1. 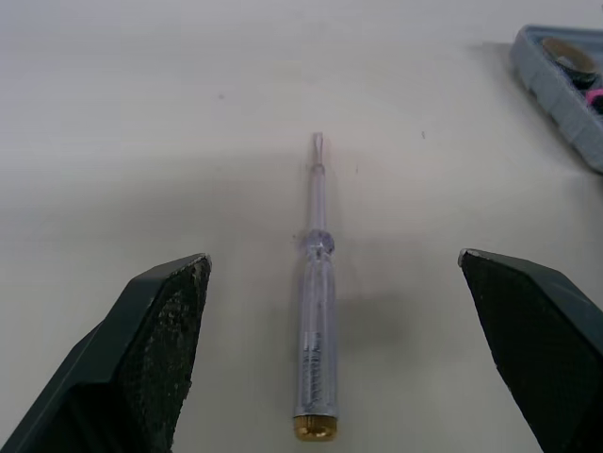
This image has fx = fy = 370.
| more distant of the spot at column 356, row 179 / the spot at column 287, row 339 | the spot at column 356, row 179 |
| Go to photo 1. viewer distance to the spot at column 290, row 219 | 5.9 inches |
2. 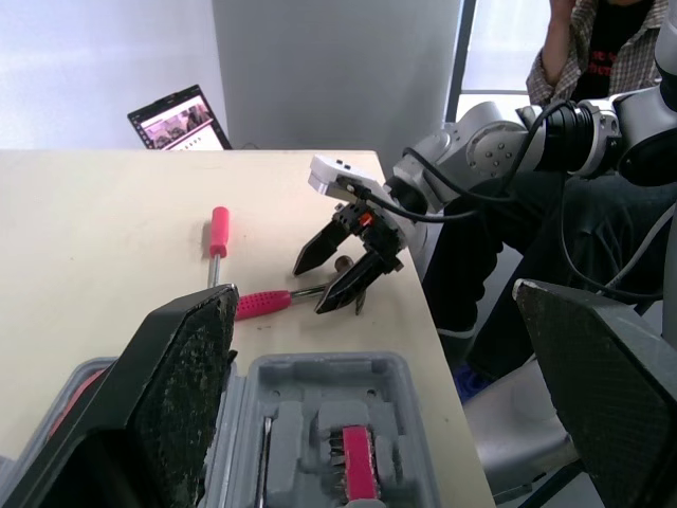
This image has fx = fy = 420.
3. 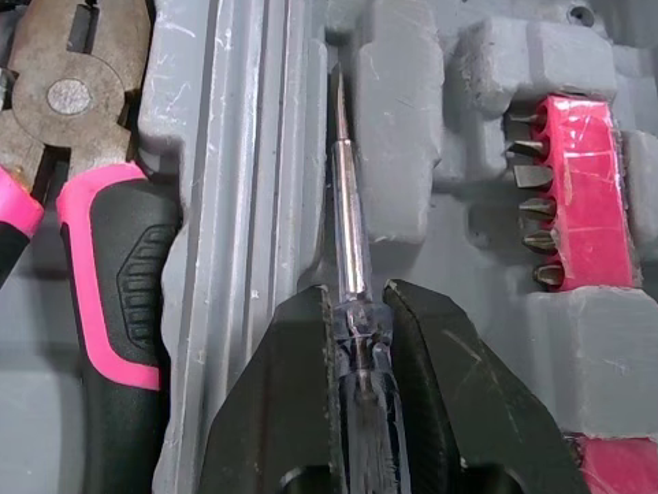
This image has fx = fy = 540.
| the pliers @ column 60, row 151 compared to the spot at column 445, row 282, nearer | the pliers @ column 60, row 151 |
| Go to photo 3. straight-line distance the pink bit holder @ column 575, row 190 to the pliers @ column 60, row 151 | 4.4 inches |
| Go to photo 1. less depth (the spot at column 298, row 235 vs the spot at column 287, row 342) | the spot at column 287, row 342 |
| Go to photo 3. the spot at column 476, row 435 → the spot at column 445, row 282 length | 2.6 inches |
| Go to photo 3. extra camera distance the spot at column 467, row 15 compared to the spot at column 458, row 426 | 3.3 inches |
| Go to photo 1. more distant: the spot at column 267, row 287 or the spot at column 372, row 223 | the spot at column 372, row 223 |
